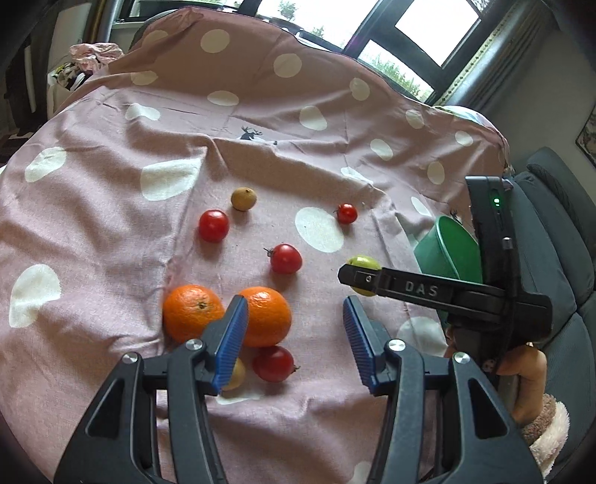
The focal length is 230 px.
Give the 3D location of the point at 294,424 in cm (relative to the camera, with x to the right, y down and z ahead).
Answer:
(-0.2, 10.6, 10.4)

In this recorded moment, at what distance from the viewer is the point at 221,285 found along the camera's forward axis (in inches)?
7.12

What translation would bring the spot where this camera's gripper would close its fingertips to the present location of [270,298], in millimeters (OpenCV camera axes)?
(-19, 2, 19)

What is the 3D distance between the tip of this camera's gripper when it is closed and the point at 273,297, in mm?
27

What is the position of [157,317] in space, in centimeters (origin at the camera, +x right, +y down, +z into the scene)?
(-8.6, 4.5, 11.5)

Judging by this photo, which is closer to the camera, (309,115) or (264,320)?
(264,320)

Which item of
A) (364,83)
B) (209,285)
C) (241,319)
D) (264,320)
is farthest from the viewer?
(364,83)

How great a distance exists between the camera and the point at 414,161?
0.56 m

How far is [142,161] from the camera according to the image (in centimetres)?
19.5

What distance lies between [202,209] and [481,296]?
23.8 cm

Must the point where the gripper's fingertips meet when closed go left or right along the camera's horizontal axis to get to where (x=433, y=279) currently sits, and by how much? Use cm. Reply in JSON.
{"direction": "right", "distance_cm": 7.9}

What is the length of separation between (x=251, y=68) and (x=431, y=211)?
0.56 m

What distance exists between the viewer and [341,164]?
16.45 inches

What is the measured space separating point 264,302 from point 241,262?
6.9 cm

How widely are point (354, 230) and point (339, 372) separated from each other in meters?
0.19

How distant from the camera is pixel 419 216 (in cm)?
41.4

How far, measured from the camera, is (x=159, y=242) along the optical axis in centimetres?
14.6

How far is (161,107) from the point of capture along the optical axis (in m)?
0.29

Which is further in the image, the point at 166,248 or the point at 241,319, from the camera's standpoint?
the point at 166,248

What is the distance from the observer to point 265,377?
13.8 cm

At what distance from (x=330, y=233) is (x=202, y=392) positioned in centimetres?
24.3

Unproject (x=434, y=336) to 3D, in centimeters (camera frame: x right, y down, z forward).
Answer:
(15.3, 10.4, 20.8)

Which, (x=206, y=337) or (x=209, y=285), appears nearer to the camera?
(x=206, y=337)

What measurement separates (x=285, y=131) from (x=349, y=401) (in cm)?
42.3

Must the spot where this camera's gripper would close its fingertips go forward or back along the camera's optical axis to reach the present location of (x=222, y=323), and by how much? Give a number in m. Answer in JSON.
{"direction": "back", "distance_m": 0.038}

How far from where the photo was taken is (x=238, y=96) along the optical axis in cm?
40.8

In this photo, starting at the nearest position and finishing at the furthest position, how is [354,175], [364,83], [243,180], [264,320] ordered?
[264,320] → [243,180] → [354,175] → [364,83]
